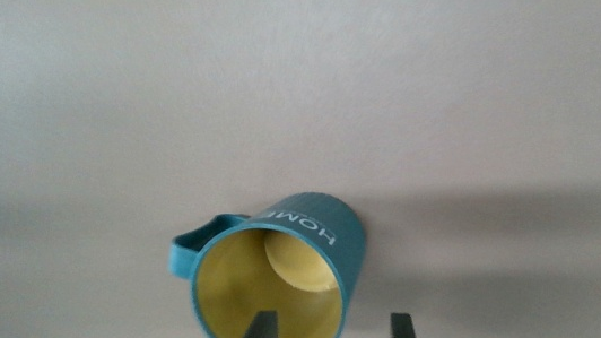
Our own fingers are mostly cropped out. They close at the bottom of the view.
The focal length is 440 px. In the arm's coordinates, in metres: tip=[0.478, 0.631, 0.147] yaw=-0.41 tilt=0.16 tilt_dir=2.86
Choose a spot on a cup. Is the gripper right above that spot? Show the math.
Cup: at (289, 260)
Going straight down, the gripper lands at: (380, 235)
Offset right in the image ≈ -0.062 m
Offset up in the image ≈ -0.016 m
Image right, in the arm's axes = (cos(yaw), sin(yaw)) = (cos(-0.41), sin(-0.41)) = (0.917, -0.399)
Image up, in the arm's axes = (-sin(yaw), cos(yaw)) = (0.399, 0.917)
Move = offset right × image right + offset up × image up = -0.062 × (0.917, -0.399) + (-0.016) × (0.399, 0.917) = (-0.063, 0.010) m
Goal = tip + move = (0.478, 0.631) + (-0.063, 0.010) = (0.415, 0.641) m
Length of the move = √((-0.063)² + 0.010²) = 0.064 m
Lined up (within 0.02 m)? 0.064 ≥ 0.02, so no
